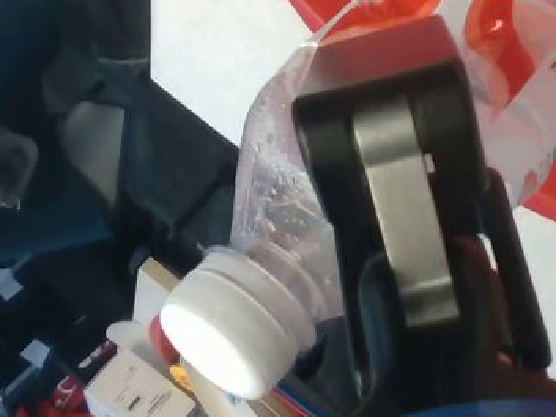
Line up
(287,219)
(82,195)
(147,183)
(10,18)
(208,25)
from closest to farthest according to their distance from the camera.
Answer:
(287,219), (208,25), (147,183), (10,18), (82,195)

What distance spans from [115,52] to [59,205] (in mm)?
640

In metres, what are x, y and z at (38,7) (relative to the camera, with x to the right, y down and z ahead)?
(-0.476, -0.400, 1.955)

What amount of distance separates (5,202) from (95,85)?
1.796 ft

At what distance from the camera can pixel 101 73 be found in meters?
2.54

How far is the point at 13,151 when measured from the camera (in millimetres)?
1986

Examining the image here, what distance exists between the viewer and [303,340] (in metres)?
0.21

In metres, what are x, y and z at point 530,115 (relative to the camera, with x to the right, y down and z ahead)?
(0.055, -0.020, 0.209)

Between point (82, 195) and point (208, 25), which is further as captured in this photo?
point (82, 195)

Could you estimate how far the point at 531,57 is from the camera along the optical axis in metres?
0.21

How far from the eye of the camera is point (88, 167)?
2181 millimetres

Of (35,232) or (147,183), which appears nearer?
(147,183)

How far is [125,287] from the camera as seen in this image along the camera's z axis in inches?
113.37

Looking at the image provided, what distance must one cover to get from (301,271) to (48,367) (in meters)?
3.09

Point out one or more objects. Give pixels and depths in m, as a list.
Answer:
- bottle (536, 7): 0.209 m

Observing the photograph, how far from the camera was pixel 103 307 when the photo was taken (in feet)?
9.51

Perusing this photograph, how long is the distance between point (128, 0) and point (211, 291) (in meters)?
2.22

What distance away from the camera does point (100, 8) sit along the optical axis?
97.39 inches
